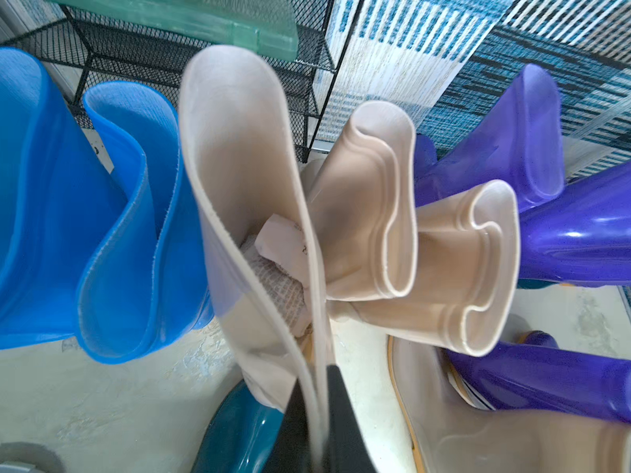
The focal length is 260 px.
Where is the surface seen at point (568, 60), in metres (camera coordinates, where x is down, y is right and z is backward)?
(-0.254, 0.389, -0.389)

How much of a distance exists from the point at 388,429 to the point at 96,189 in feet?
1.45

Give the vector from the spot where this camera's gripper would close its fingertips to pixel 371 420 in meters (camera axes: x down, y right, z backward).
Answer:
(0.202, 0.079, -0.291)

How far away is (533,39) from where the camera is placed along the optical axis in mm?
362

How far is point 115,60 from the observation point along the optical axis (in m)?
0.35

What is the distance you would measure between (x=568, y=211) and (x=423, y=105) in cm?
26.8

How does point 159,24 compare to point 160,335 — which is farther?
point 159,24

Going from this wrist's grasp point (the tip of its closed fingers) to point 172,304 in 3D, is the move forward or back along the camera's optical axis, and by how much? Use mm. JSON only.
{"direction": "forward", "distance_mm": 65}

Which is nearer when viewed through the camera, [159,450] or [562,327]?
[159,450]

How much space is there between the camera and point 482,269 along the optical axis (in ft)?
0.72

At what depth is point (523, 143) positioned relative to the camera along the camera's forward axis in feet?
0.79

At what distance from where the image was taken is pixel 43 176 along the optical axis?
155 mm

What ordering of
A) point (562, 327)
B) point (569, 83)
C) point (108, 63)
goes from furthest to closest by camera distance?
point (562, 327) → point (569, 83) → point (108, 63)

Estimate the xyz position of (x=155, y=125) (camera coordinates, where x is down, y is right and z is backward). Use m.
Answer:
(-0.070, -0.106, -0.179)

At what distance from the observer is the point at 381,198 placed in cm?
20.8

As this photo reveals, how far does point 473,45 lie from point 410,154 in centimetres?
30.6

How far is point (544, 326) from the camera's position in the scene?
50.0 cm

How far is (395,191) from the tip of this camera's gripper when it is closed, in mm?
138

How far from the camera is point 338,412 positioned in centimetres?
7.2

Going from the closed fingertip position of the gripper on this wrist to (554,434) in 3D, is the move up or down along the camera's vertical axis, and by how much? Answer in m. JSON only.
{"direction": "down", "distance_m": 0.099}

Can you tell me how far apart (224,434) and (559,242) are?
0.48 meters

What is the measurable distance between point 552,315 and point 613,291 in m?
0.20

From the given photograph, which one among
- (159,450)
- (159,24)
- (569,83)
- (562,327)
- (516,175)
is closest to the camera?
(159,24)

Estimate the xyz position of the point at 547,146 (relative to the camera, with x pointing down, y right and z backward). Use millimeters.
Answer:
(-80, 221, -242)

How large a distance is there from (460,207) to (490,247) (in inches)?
1.63

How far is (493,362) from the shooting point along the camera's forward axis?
314mm

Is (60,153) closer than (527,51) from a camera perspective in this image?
Yes
